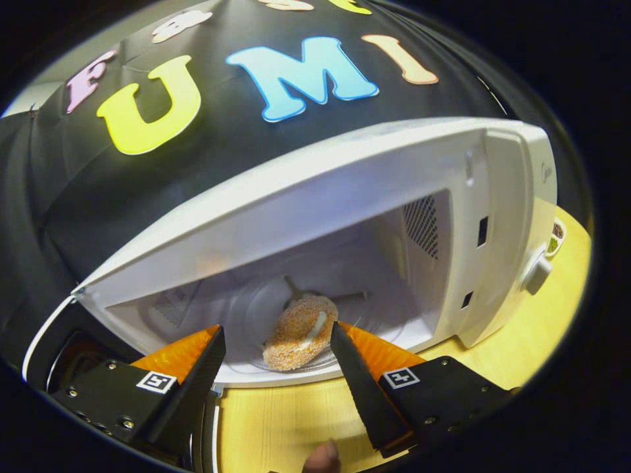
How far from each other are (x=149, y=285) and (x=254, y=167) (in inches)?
16.50

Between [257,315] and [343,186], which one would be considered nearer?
[343,186]

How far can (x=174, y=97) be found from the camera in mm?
314

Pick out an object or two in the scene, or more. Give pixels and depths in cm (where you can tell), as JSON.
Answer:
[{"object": "microwave oven", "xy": [313, 217], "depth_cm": 7.8}, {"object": "wooden worktop", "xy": [280, 420]}, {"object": "oven door", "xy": [50, 341]}, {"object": "food", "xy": [301, 332], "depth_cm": 21.0}, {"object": "glass turntable", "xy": [254, 309]}]

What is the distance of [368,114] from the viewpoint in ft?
1.453

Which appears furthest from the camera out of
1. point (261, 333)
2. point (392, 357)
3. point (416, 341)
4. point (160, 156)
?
point (160, 156)

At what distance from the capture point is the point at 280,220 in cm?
7.6

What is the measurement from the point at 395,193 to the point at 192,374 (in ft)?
0.426

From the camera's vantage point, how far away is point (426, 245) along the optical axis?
0.520ft

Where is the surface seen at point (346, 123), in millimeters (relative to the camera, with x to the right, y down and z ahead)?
(90, -312, 444)

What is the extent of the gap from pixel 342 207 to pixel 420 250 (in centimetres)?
13.0

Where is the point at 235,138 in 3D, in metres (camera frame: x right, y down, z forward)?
(-0.169, -0.255, 0.401)

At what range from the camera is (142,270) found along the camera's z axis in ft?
0.252

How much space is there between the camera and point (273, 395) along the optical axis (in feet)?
0.614

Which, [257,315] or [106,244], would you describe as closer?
[257,315]

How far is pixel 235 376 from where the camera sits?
18.3 cm

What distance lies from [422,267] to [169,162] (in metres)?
0.536

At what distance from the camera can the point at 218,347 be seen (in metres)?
0.112
